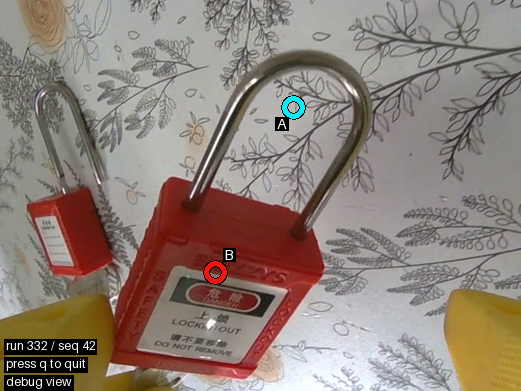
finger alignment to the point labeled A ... Right 0 in; up 1 in.
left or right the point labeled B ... Left.
